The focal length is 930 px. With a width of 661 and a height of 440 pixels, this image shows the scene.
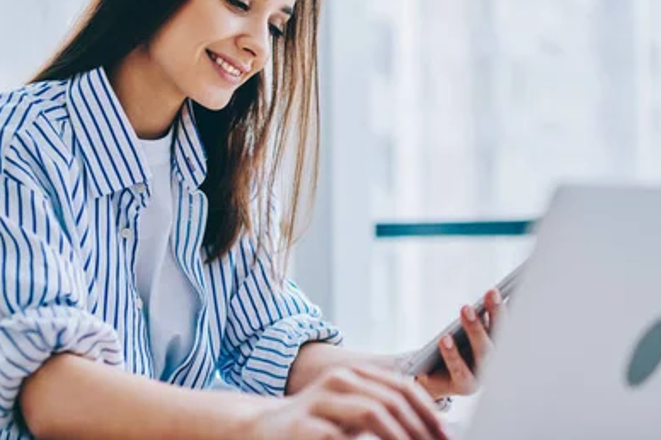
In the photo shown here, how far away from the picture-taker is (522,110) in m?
3.24

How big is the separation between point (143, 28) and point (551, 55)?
87.5 inches

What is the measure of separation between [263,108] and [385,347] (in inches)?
79.8

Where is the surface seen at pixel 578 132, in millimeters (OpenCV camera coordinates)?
(830, -294, 3145)

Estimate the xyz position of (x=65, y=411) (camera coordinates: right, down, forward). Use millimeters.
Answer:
(-231, 167, 815)

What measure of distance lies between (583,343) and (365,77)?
2769mm

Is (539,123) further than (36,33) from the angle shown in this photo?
Yes

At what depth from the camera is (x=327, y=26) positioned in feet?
10.2

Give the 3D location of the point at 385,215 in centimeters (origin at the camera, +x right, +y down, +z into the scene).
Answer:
(20, -2, 336)

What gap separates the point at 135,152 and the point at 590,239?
0.74 meters

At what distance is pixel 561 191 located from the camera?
46 cm

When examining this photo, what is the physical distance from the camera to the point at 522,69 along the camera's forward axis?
3.21m

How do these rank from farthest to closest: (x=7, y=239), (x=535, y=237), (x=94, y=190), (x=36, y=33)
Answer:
(x=36, y=33) → (x=94, y=190) → (x=7, y=239) → (x=535, y=237)

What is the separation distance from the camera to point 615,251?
51cm

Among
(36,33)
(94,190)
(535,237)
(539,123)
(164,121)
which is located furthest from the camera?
(539,123)

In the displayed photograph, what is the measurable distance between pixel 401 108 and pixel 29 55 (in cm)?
137

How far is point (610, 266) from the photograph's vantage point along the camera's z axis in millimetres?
511

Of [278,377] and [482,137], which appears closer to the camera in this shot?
[278,377]

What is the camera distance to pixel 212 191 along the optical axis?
1.34m

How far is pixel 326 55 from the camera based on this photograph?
3.11m

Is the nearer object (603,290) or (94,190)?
(603,290)

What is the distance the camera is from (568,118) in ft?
10.4

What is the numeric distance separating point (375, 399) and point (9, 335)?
37 centimetres
